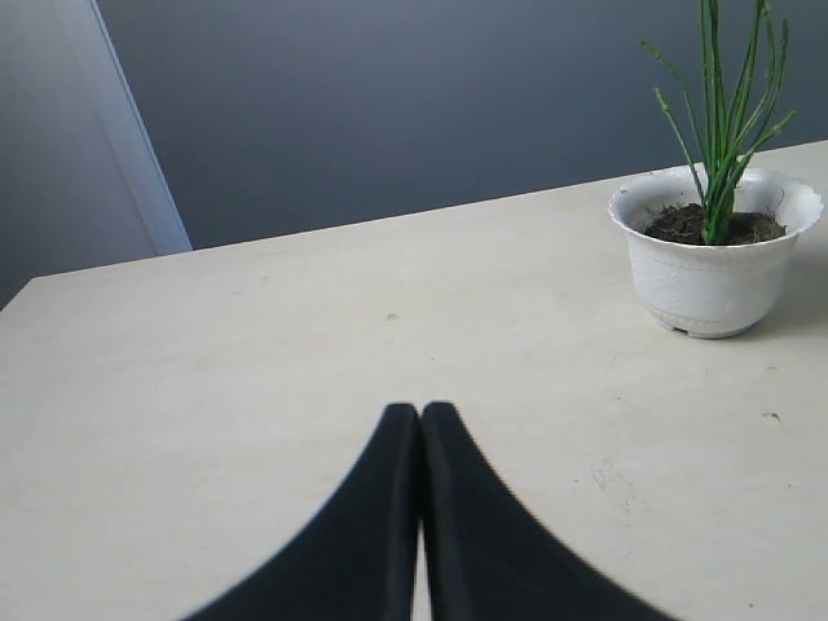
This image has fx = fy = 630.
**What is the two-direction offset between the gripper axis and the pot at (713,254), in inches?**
right: 7.6, down: 2.2

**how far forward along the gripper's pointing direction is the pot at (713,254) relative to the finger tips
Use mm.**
292

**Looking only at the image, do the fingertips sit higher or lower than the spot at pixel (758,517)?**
higher

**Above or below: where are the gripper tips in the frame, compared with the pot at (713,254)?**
below

